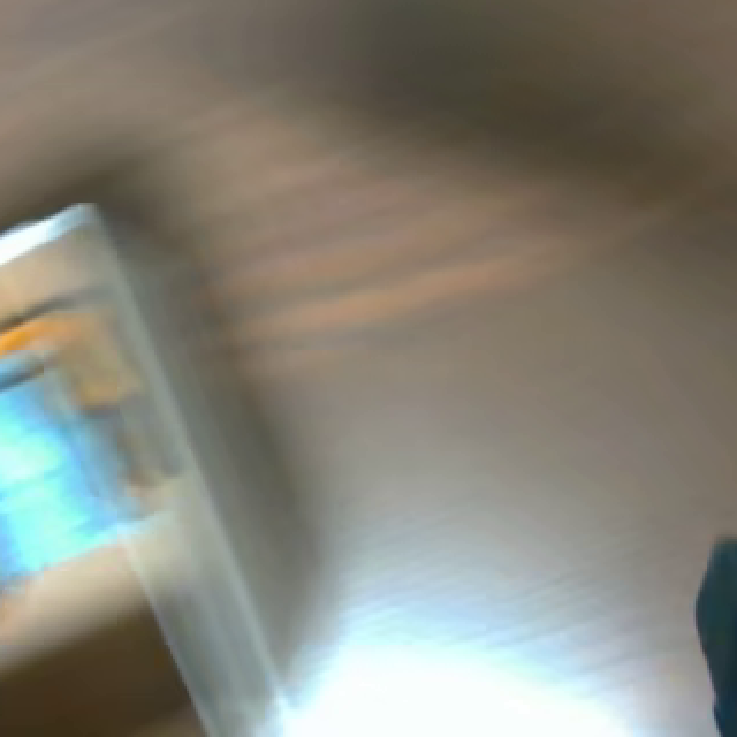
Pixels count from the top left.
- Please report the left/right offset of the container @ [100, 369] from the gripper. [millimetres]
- 95 mm to the left
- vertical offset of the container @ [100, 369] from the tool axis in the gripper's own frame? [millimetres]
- 74 mm down
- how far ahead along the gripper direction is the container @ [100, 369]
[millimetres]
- 195 mm
